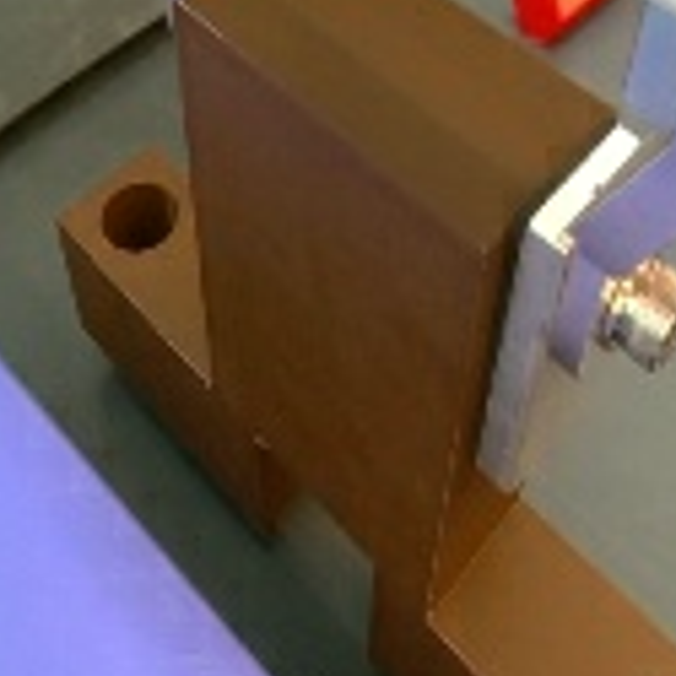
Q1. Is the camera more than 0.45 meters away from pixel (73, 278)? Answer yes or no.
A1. no

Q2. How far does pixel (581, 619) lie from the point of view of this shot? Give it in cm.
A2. 17.1 centimeters, roughly.

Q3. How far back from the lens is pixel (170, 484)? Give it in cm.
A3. It's roughly 21.6 centimeters from the lens.

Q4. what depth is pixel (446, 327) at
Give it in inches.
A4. It's about 4.9 inches away.

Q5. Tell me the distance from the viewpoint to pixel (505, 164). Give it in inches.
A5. 4.9 inches.

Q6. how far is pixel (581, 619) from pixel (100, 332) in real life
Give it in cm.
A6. They're about 13.9 centimeters apart.

